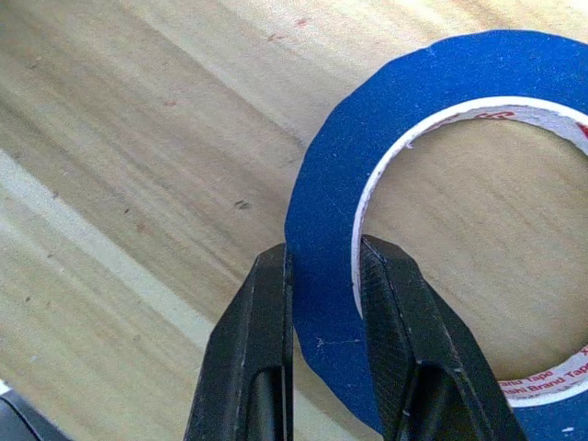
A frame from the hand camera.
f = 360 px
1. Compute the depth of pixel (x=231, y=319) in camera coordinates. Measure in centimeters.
Its depth is about 7.1 cm.
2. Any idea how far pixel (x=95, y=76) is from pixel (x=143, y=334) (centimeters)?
About 8.3 cm, straight-line.
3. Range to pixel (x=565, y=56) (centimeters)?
9.5 cm from the camera.
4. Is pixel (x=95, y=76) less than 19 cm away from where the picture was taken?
Yep.
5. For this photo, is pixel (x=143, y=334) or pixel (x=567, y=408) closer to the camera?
Pixel (x=567, y=408) sits closer.
